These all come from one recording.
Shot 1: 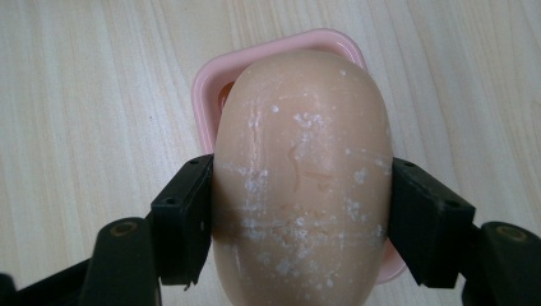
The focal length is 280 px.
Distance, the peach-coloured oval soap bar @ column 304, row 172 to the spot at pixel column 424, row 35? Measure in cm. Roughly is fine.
About 14 cm
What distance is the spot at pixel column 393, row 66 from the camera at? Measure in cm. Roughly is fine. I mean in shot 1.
About 16 cm
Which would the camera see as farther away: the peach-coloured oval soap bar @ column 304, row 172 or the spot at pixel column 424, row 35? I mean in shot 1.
The spot at pixel column 424, row 35
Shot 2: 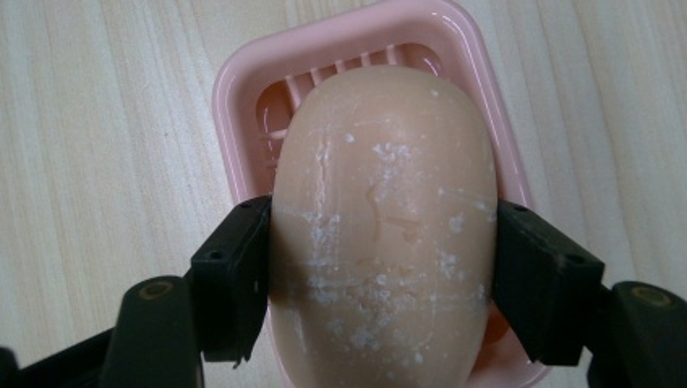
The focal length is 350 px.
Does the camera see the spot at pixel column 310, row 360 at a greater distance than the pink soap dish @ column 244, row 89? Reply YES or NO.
NO
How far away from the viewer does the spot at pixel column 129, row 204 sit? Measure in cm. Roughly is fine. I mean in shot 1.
About 17 cm
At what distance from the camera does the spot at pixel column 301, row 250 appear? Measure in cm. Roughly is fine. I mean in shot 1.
About 7 cm
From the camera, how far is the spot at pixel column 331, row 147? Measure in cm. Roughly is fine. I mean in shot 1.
About 7 cm
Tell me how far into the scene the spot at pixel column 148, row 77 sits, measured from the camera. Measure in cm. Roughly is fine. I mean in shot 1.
About 17 cm
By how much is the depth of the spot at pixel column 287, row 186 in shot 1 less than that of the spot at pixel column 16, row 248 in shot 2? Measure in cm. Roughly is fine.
8 cm
